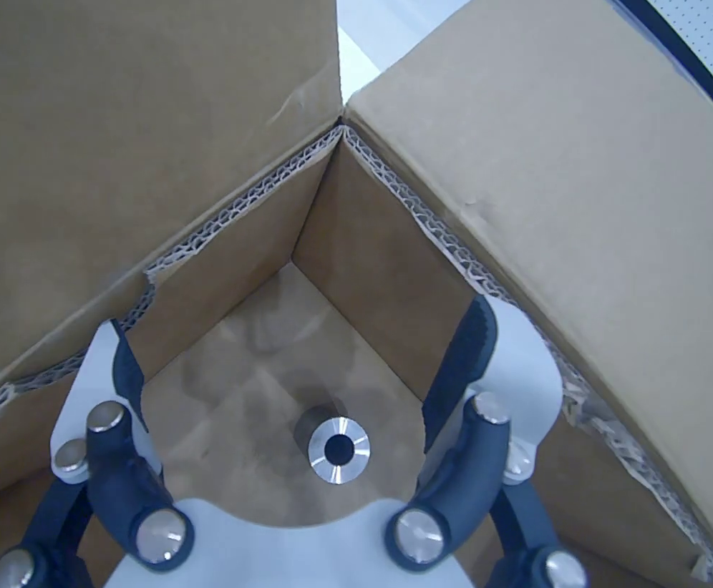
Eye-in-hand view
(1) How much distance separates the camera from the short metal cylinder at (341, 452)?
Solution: 21.1cm
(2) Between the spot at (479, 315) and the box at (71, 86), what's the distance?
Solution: 10.7cm
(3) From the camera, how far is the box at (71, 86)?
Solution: 5.6cm
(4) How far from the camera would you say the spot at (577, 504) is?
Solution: 21.2cm
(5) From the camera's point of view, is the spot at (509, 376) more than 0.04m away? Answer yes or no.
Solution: yes
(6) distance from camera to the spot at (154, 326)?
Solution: 14.1cm
